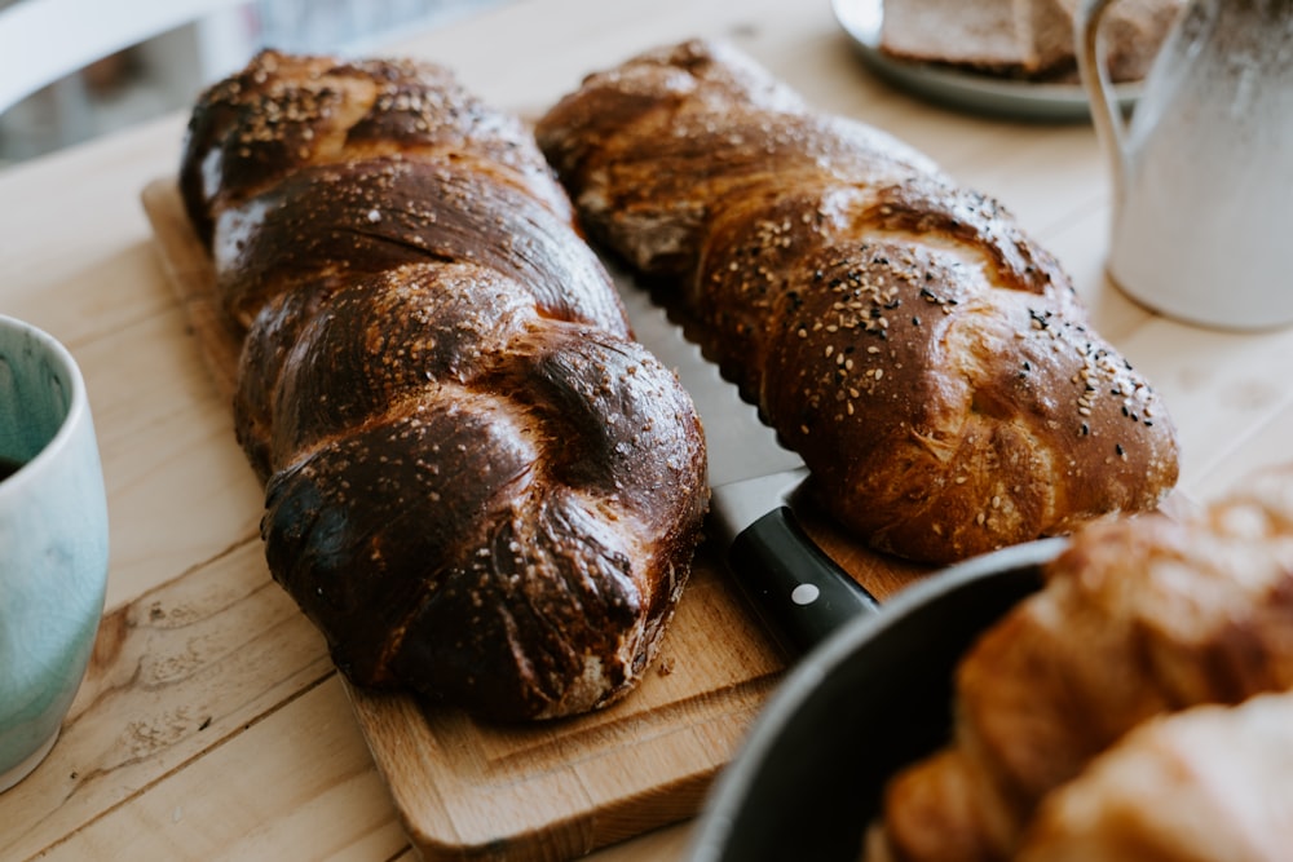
the black knife handle at column 794, row 580 broader than 2 inches
(yes/no)
No

Measure the width of the braided bread loaf at column 440, row 388 from the image. Give it in inches. Round it. Digits only.
5

Not the pixel distance, the real one: how far is the black knife handle at column 794, row 580 from the braided bread loaf at column 440, row 388? Give it in inches. Round it. Digits only.
5

